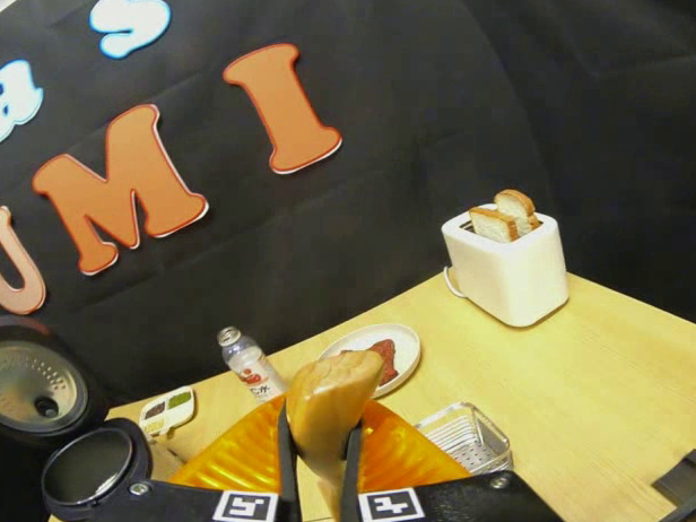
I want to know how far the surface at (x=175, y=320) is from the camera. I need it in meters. 0.766 m, roughly.
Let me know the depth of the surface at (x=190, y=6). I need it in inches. It's about 21.0 in away.
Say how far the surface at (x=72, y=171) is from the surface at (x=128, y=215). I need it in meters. Looks like 0.178 m.
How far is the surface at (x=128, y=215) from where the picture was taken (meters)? Roughly 0.659 m.
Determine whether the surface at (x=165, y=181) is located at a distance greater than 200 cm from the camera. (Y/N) N.
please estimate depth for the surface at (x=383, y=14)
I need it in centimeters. I'd estimate 62.7 cm.
